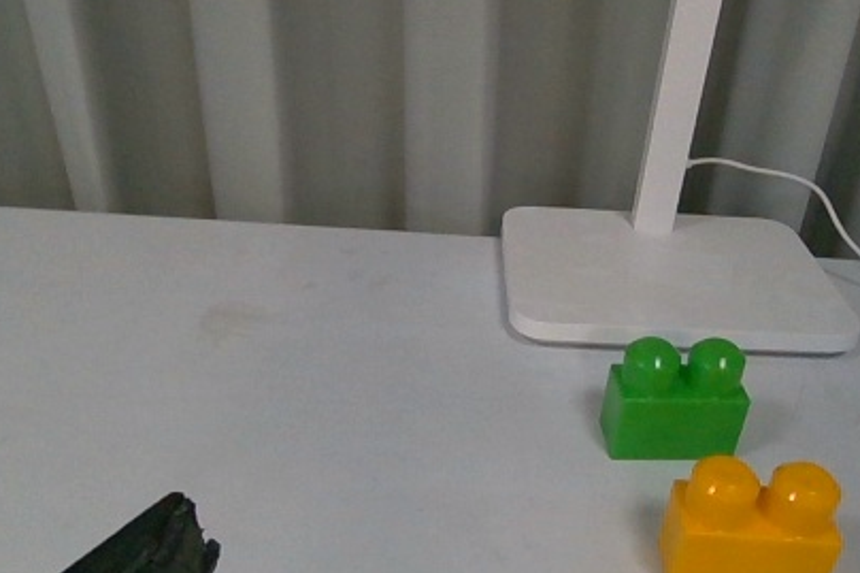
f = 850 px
(1) What's the approach-axis offset to the yellow block located at (754, 531) from the fingertips? Report lengths in mm.
Solution: 176 millimeters
(2) How much do the fingers need to go left or right to get in line with the yellow block located at (754, 531)? Report lengths in mm.
Solution: Right 103 millimeters
(3) For the yellow block located at (754, 531), give the up-or-down offset from the gripper's boresight in the wrist image. Report lengths in mm.
Solution: Down 154 millimeters
